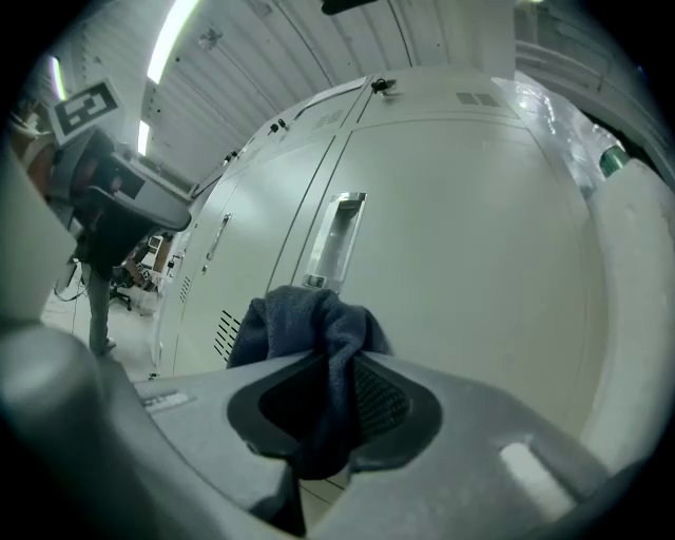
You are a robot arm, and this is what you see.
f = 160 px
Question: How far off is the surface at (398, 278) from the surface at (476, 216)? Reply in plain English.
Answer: They're about 3.3 in apart.

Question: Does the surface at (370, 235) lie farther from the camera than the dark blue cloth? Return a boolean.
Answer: true

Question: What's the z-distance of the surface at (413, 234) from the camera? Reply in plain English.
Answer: The depth is 4.7 in.

